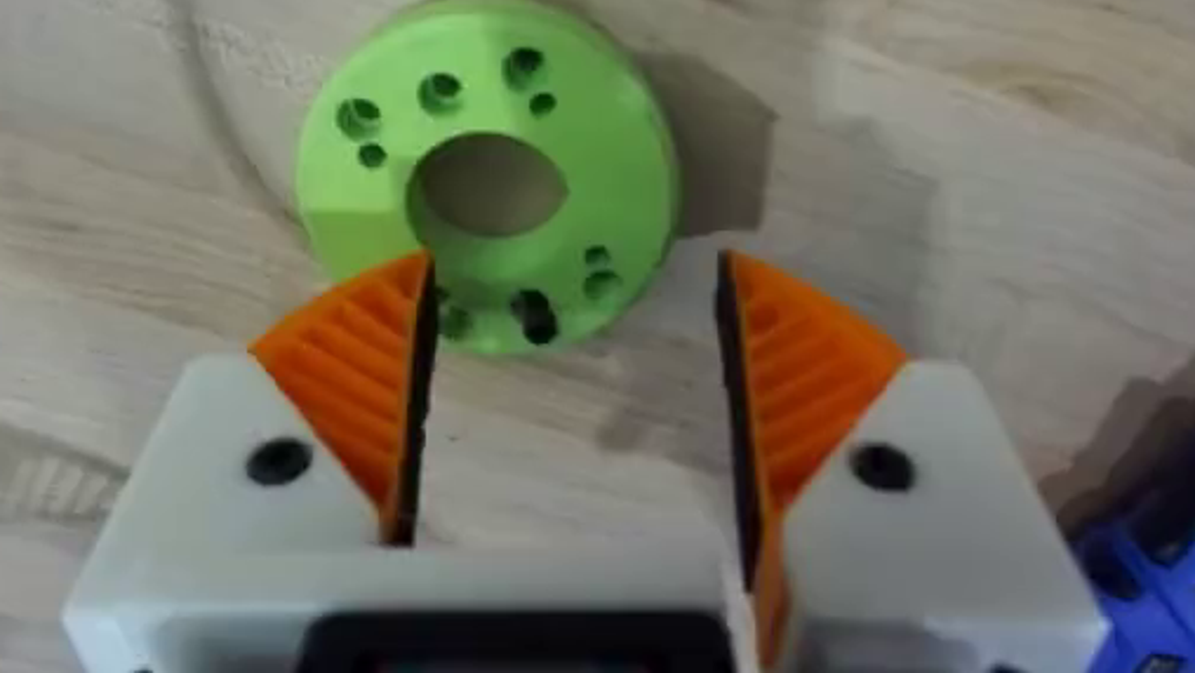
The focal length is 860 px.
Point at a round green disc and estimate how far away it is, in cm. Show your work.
Pixel: (488, 64)
Endpoints: (331, 75), (658, 263)
Span in pixels = sqrt((658 - 331)^2 + (263 - 75)^2) = 377 px
Physical span ≈ 8.5 cm
Depth = focal length * physical span / span in pixels = 860 * 8.5 / 377 = 19.4 cm
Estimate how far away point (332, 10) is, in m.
0.196
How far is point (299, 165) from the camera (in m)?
0.194
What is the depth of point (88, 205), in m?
0.223
